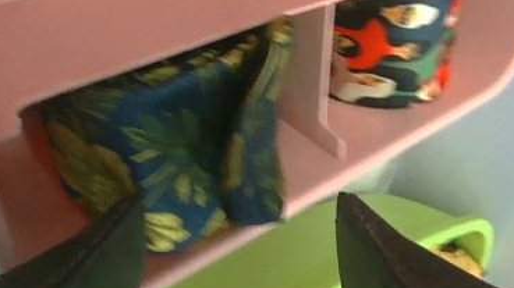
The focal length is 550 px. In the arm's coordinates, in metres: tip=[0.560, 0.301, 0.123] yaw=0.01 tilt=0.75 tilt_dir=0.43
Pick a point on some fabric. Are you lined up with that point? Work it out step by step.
Fabric: pixel (174, 132)
Going straight down, the gripper lands at: (222, 188)
Offset right in the picture ~ -0.010 m
Offset up in the picture ~ 0.019 m
Picture right, in the arm's axes = (cos(yaw), sin(yaw)) = (cos(0.01), sin(0.01)) = (1.000, 0.010)
Picture up, in the arm's axes = (-sin(yaw), cos(yaw)) = (-0.010, 1.000)
Move = offset right * picture right + offset up * picture up = -0.010 * (1.000, 0.010) + 0.019 * (-0.010, 1.000) = (-0.010, 0.019) m
New position = tip + move = (0.560, 0.301) + (-0.010, 0.019) = (0.550, 0.320) m
Distance to move = sqrt((-0.010)**2 + 0.019**2) = 0.021 m
Lined up (within 0.02 m)? 0.021 >= 0.02, so no
